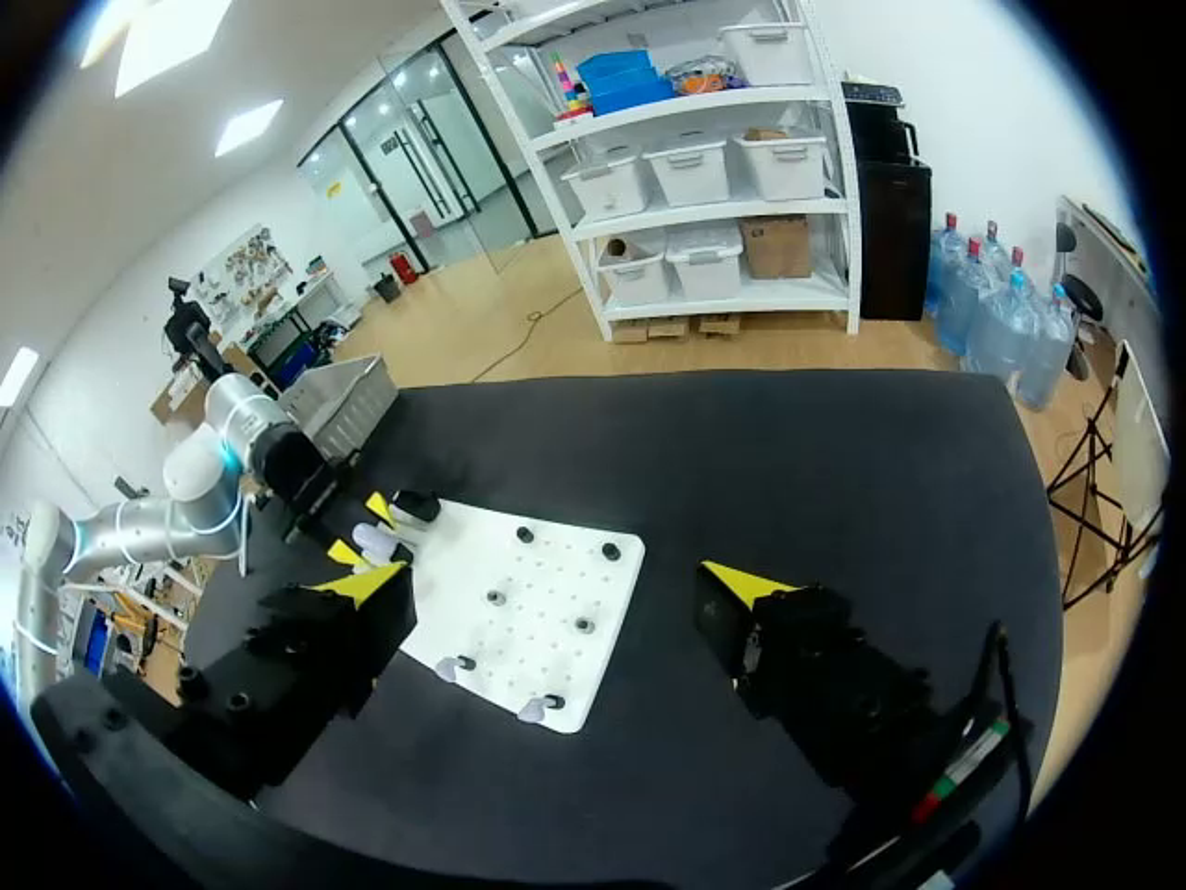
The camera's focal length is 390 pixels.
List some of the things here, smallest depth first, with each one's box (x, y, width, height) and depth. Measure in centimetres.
- white pegboard: [402, 501, 243, 233]; 27.9 cm
- gray plastic crate: [280, 356, 118, 102]; 50.5 cm
- white storage bin: [734, 128, 91, 72]; 89.6 cm
- white storage bin: [643, 130, 87, 78]; 108.3 cm
- white storage shelf: [573, 184, 276, 57]; 109.7 cm
- white storage bin: [561, 146, 88, 75]; 124.1 cm
- white storage shelf: [604, 261, 245, 62]; 129.1 cm
- cardboard box: [741, 215, 71, 65]; 130.8 cm
- white storage bin: [665, 221, 78, 81]; 133.9 cm
- white storage bin: [599, 234, 72, 72]; 153.8 cm

